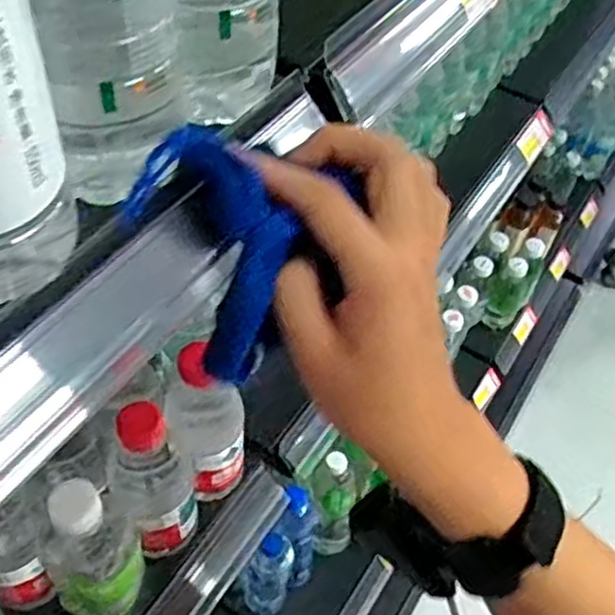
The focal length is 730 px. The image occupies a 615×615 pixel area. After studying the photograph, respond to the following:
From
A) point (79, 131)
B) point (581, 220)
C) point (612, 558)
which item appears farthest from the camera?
point (581, 220)

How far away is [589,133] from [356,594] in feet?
3.888

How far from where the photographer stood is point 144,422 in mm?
488

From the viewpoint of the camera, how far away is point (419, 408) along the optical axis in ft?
1.082

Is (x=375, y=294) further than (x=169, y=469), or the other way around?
(x=169, y=469)

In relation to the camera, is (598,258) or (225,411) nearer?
(225,411)

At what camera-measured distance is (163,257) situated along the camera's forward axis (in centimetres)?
31.1

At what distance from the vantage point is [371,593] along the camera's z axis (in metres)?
1.105

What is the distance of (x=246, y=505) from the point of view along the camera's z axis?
66.4cm

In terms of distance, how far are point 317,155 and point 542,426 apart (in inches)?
75.72

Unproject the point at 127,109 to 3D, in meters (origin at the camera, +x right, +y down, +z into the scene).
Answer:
(-0.066, -0.073, 0.272)

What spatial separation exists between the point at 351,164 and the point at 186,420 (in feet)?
0.976

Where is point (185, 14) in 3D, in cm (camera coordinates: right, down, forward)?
(-4.6, -10.9, 27.6)

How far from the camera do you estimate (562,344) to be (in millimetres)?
2075

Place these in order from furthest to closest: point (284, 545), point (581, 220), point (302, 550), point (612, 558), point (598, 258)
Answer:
1. point (598, 258)
2. point (581, 220)
3. point (302, 550)
4. point (284, 545)
5. point (612, 558)

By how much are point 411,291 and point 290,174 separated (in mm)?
72

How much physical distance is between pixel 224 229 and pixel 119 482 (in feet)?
0.962

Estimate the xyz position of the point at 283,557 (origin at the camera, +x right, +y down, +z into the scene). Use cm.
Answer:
(-3.3, 34.7, 99.3)

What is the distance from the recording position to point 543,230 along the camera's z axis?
1.520 meters

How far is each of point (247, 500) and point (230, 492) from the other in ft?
0.126

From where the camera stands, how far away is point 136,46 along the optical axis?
0.864 ft

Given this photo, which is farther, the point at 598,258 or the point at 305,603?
the point at 598,258

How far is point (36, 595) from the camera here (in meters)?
0.540
